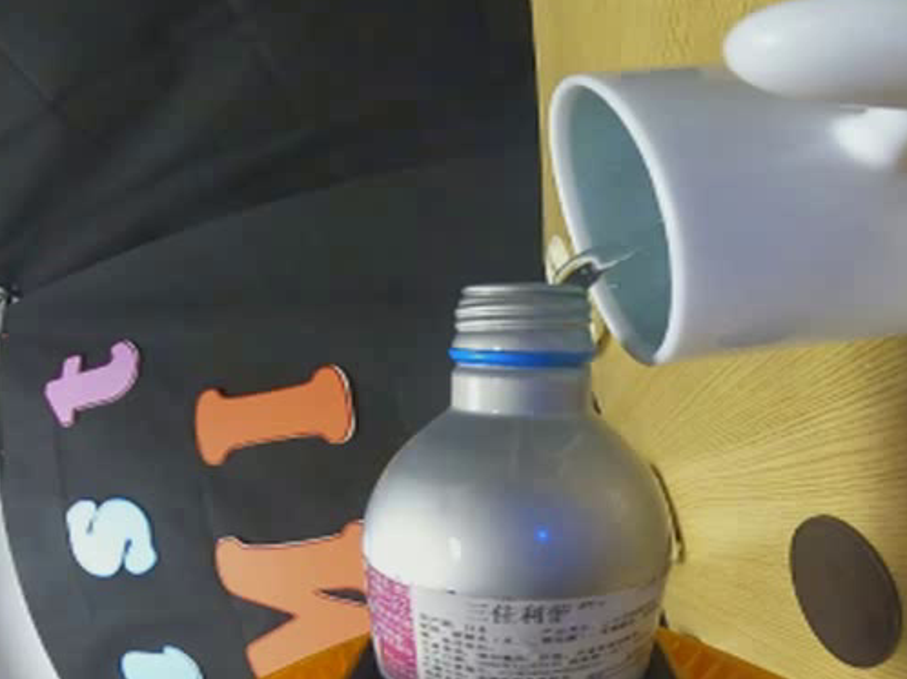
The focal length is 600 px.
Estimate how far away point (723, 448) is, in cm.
34.1
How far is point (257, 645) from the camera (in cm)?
89.7
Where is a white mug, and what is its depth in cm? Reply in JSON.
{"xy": [811, 193], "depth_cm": 8.3}
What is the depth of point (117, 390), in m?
0.964
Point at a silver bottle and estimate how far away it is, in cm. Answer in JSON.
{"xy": [519, 517], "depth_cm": 9.9}
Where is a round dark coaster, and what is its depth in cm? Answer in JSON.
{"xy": [844, 585], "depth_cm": 22.5}
